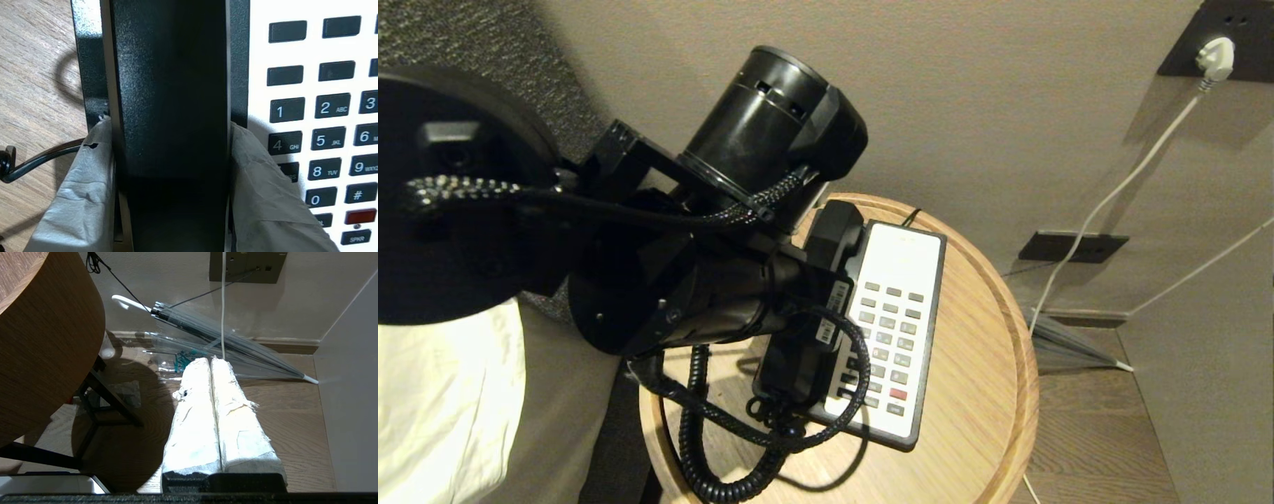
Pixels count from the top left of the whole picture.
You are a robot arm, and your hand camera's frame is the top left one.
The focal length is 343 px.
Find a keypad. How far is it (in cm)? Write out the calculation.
Location: (331, 134)
Opposite edges: (311, 140), (344, 136)
Apparent size = sqrt((344 - 311)^2 + (140 - 136)^2) = 33 px
True size ≈ 1.5 cm
Depth = focal length * true size / apparent size = 343 * 1.5 / 33 = 15.6 cm
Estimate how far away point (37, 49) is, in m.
0.184
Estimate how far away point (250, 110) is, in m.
0.156
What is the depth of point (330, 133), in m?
0.153
